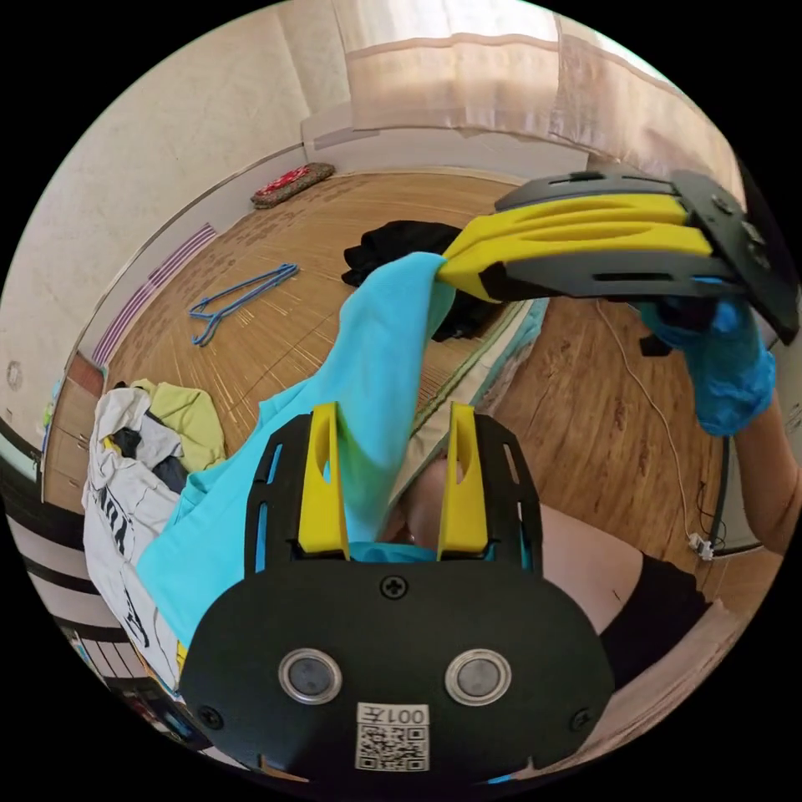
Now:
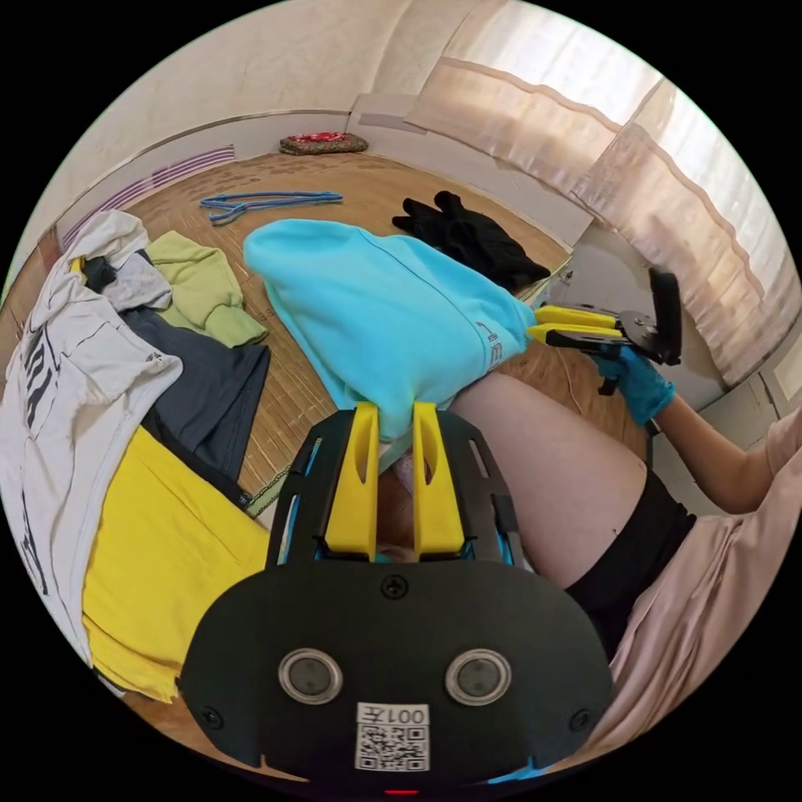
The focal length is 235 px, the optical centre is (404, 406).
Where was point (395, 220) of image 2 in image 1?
[344, 278]
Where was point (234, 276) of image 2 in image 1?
[217, 415]
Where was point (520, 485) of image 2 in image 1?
hidden
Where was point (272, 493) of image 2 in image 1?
hidden
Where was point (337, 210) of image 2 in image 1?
[297, 284]
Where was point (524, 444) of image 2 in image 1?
hidden
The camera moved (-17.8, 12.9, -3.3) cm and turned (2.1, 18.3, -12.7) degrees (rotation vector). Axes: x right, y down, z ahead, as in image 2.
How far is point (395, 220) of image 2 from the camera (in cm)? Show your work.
Same point in image 1: (344, 278)
Lens distortion: too large to triangulate
Depth ~ 43.0 cm
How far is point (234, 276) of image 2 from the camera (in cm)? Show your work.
Same point in image 1: (217, 415)
Lens distortion: too large to triangulate
Depth ~ 25.3 cm
